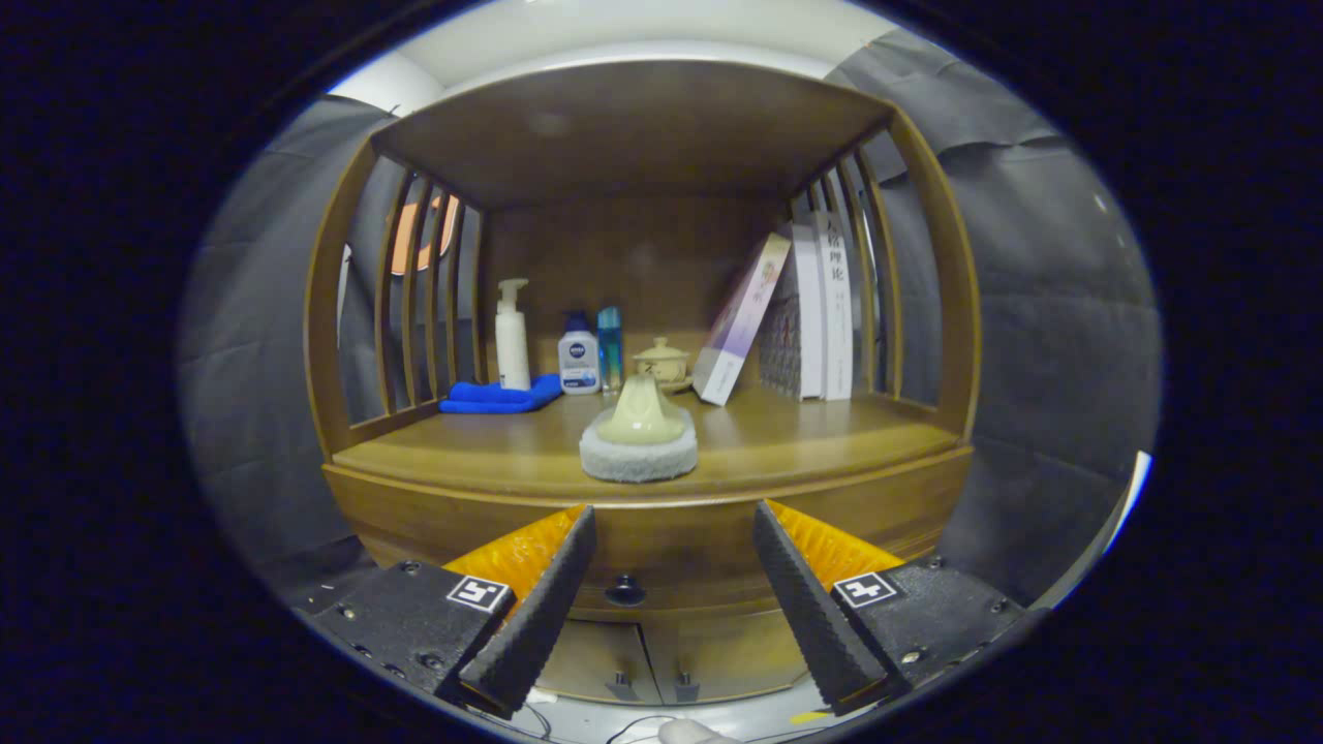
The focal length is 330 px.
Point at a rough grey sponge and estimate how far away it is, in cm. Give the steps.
Location: (632, 463)
Edge pixels: (580, 444), (697, 446)
Apparent span = √((697 − 580)² + (446 − 444)²) = 117 px
Actual span ≈ 7.1 cm
Depth = focal length × actual span ÷ apparent span = 330 × 7.1 ÷ 117 = 20.0 cm
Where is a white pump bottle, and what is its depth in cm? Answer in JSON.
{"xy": [512, 337], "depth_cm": 43.5}
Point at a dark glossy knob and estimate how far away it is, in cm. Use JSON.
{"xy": [626, 595], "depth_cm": 17.1}
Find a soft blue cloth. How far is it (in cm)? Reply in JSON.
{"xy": [475, 399], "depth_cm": 37.7}
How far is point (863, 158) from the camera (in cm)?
25.3
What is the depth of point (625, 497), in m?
0.17
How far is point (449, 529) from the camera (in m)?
0.17
